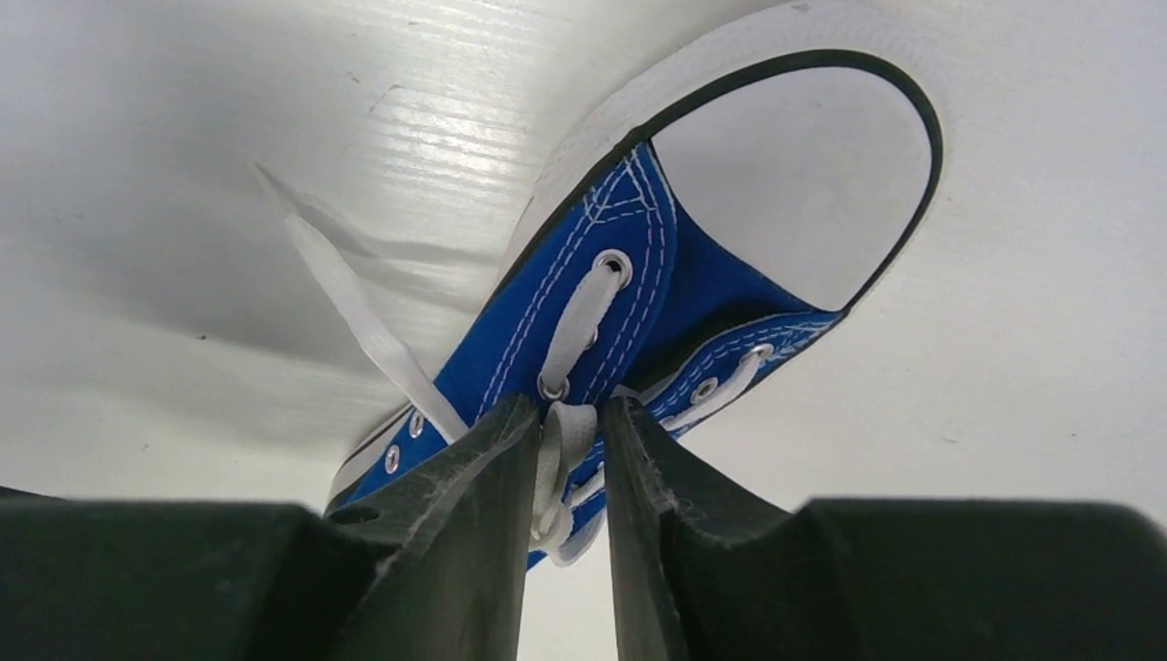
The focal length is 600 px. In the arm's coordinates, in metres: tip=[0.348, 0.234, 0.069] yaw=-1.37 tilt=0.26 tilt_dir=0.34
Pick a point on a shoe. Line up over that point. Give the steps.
Shoe: at (727, 207)
Spot straight below the gripper: (569, 401)
Offset right in the picture ≈ 0.041 m
Offset up in the picture ≈ 0.035 m
Picture right, in the arm's axes = (cos(yaw), sin(yaw)) = (cos(-1.37), sin(-1.37)) = (0.199, -0.980)
Picture up, in the arm's axes = (-sin(yaw), cos(yaw)) = (0.980, 0.199)
Move = offset right × picture right + offset up × picture up = 0.041 × (0.199, -0.980) + 0.035 × (0.980, 0.199) = (0.042, -0.033) m
Target = tip + move = (0.348, 0.234) + (0.042, -0.033) = (0.390, 0.201) m
Length of the move = √(0.042² + (-0.033)²) = 0.053 m
Lined up already (within 0.02 m)? 0.053 ≥ 0.02, so no
